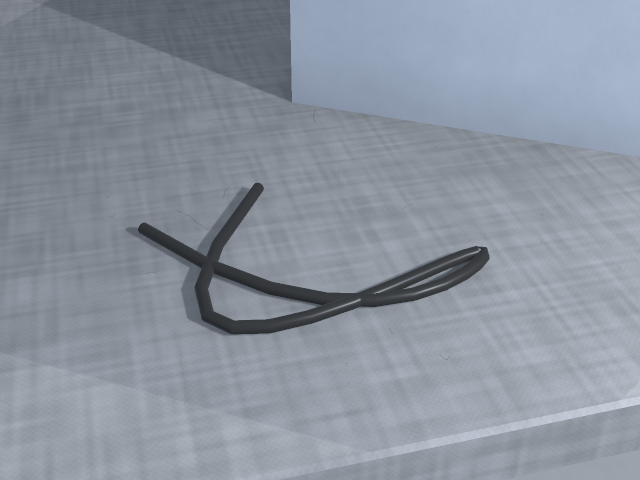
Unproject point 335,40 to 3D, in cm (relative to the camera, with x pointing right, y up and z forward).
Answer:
(0.9, 11.3, 48.6)

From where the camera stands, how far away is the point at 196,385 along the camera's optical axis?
319 millimetres

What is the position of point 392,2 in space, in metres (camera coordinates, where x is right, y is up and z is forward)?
(0.039, 0.128, 0.463)

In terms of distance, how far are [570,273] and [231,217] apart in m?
0.156

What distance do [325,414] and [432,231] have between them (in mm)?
128

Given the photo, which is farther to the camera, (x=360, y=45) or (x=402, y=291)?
(x=360, y=45)

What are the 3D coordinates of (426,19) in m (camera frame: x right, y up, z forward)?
(0.057, 0.119, 0.461)

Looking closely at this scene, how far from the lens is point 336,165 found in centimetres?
45.4

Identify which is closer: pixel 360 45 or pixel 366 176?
pixel 366 176

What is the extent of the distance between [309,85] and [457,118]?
0.090 metres

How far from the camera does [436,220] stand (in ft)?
1.348

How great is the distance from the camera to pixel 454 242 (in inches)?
15.57

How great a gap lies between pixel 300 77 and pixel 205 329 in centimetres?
21.2

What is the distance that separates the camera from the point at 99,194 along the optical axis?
43.0 centimetres

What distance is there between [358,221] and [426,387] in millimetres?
114

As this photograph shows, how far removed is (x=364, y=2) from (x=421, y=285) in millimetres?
185

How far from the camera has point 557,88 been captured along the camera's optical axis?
0.457 m

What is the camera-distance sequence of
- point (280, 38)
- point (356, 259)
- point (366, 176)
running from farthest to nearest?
1. point (280, 38)
2. point (366, 176)
3. point (356, 259)

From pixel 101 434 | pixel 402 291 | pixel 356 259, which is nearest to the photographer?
pixel 101 434

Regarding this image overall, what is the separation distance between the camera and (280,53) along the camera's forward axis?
580mm

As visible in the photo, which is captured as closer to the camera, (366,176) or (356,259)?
(356,259)

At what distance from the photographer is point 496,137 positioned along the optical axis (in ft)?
1.577

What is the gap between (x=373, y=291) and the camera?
35.6 cm
